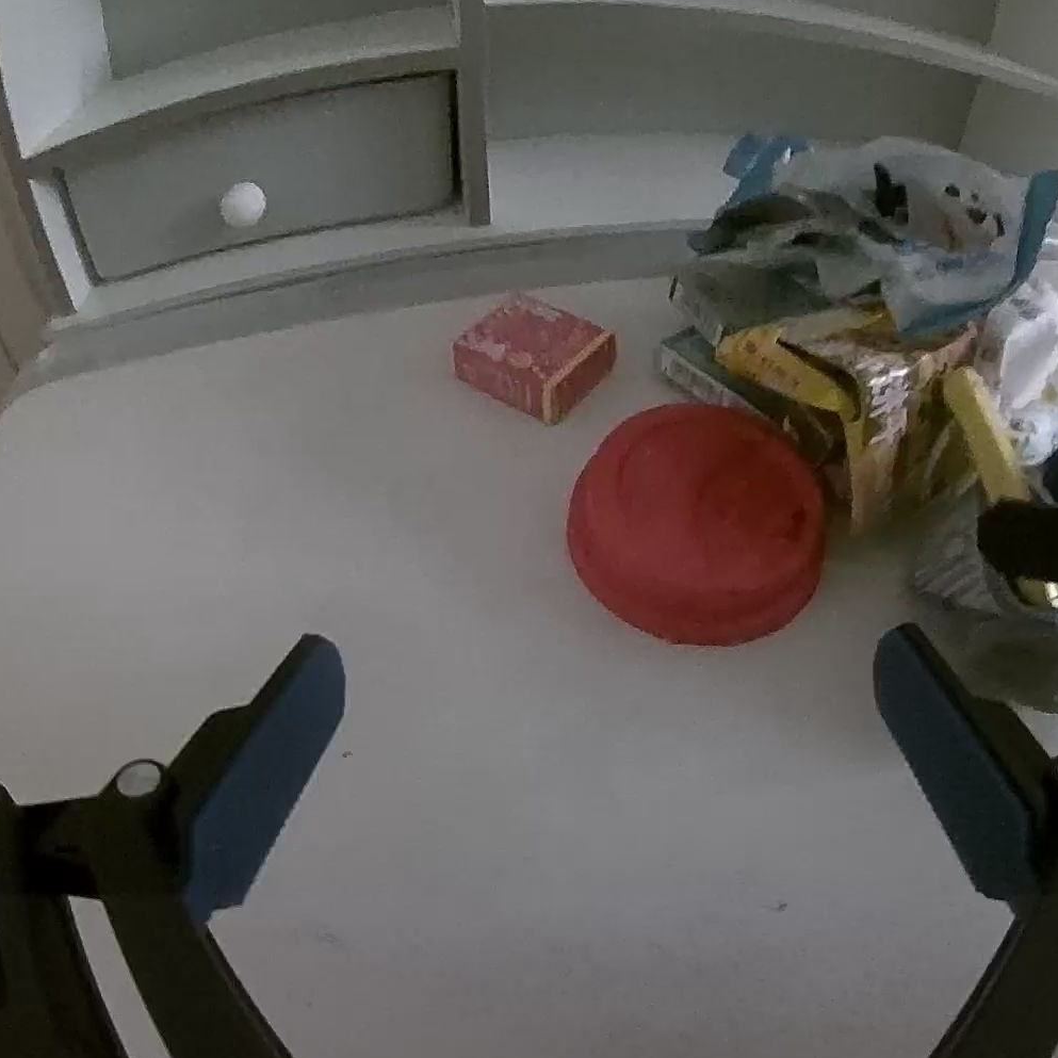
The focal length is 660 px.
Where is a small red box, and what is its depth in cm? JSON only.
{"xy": [535, 355], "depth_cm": 23.7}
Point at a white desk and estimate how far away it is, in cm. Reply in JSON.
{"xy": [418, 827], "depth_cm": 14.1}
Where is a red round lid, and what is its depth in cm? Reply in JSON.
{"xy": [700, 523], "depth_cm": 19.0}
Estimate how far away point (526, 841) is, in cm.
14.2
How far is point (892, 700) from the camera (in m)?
0.103
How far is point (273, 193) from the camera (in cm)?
29.9
